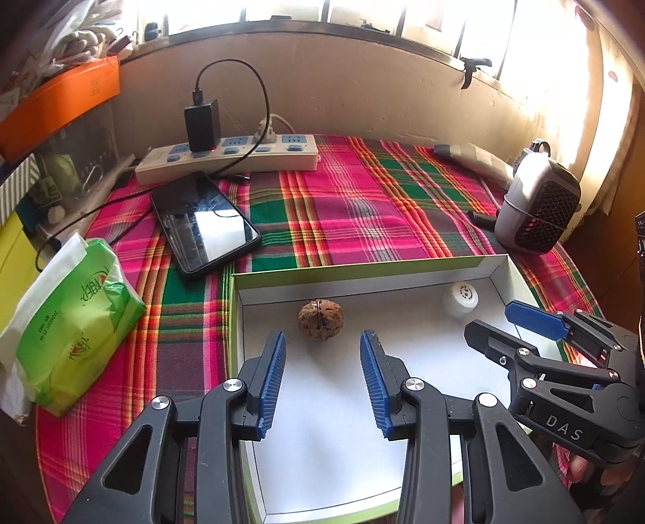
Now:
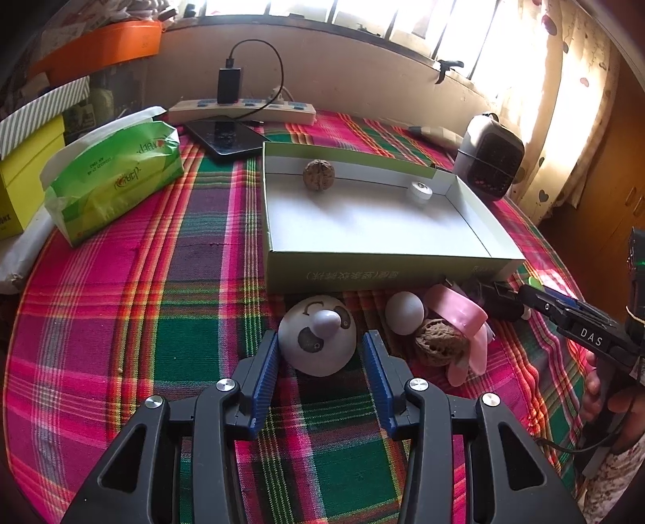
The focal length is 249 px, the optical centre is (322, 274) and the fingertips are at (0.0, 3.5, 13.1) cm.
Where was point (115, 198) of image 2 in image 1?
[78, 371]
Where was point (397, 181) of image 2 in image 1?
[431, 281]
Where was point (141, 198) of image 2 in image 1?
[105, 363]
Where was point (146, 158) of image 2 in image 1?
[90, 319]
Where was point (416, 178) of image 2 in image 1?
[457, 275]
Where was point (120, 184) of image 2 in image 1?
[75, 352]
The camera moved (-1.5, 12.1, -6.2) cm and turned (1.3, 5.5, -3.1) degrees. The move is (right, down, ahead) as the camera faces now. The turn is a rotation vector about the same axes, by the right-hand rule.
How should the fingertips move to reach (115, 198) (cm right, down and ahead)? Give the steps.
Match in image 1: (78, 371)
Lens distortion: too large to triangulate
Depth by eye ≈ 14.1 cm
Right of the camera ≈ -16.5 cm
Down from the camera ≈ -6.0 cm
From the fingertips = (right, down, depth) - fingertips = (-16.5, -6.0, 14.1) - (0.0, 3.5, 13.1) = (-16.5, -9.5, 1.0) cm
Would closing now pinch that exact spot? no
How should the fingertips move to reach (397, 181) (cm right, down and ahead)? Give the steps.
Match in image 1: (431, 281)
Lens distortion: too large to triangulate
Depth by eye ≈ 26.3 cm
Right of the camera ≈ 8.6 cm
Down from the camera ≈ -10.6 cm
From the fingertips = (right, down, depth) - fingertips = (8.6, -10.6, 26.3) - (0.0, 3.5, 13.1) = (8.6, -14.1, 13.2) cm
Would closing now pinch that exact spot? no
